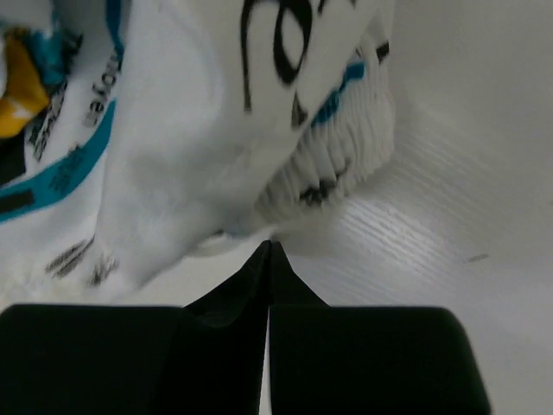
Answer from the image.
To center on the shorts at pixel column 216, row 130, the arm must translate left.
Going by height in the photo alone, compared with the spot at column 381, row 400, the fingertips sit higher.
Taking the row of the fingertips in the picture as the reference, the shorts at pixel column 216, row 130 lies above it.
